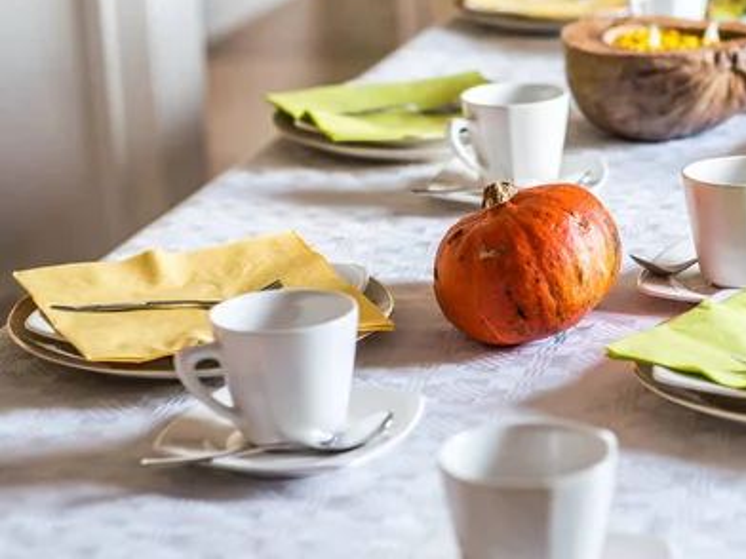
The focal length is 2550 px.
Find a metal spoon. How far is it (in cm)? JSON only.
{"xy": [318, 445], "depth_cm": 133.6}
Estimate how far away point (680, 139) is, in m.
2.00
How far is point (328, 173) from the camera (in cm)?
191.1
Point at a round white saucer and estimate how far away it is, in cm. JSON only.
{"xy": [290, 464], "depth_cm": 131.7}
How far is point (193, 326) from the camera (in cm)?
149.9
